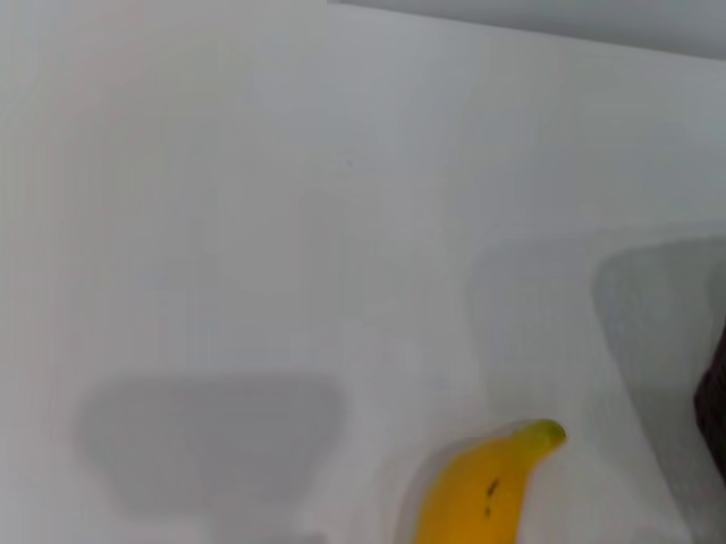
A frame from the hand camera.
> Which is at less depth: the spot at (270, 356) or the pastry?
This photo doesn't show any pastry.
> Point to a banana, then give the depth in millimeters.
(489, 489), 253 millimeters
